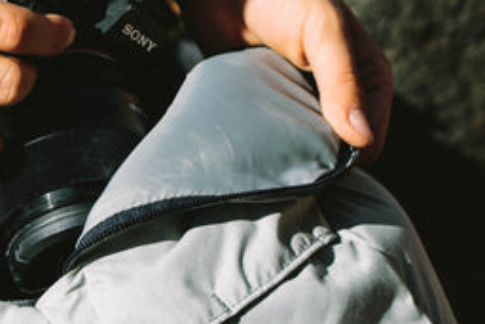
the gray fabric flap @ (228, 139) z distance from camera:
55.4 cm
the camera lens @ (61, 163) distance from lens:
56.7 cm
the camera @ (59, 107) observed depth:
57.7 cm
